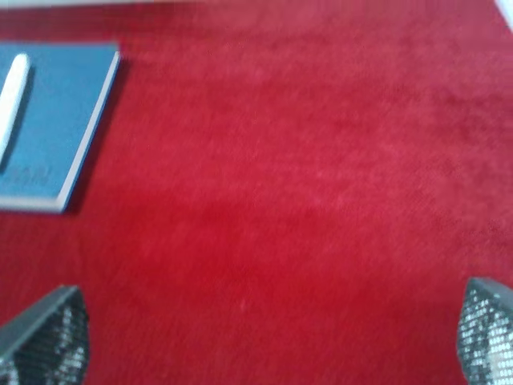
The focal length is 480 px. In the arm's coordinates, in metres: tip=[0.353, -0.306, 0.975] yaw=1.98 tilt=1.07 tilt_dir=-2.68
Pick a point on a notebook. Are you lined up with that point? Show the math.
Notebook: pixel (60, 112)
Where the gripper would land if lowered vertically: below the image
Error right in the image ≈ -0.210 m
Error up in the image ≈ 0.306 m
Image right, in the arm's axes = (cos(yaw), sin(yaw)) = (cos(1.98), sin(1.98)) = (-0.398, 0.917)
Image up, in the arm's axes = (-sin(yaw), cos(yaw)) = (-0.917, -0.398)
Move = error right * image right + error up * image up = -0.210 * (-0.398, 0.917) + 0.306 * (-0.917, -0.398) = (-0.197, -0.314) m
Target = tip + move = (0.353, -0.306) + (-0.197, -0.314) = (0.156, -0.620) m
Distance to move = sqrt((-0.197)^2 + (-0.314)^2) = 0.371 m
Lined up (within 0.02 m)? 0.371 >= 0.02, so no
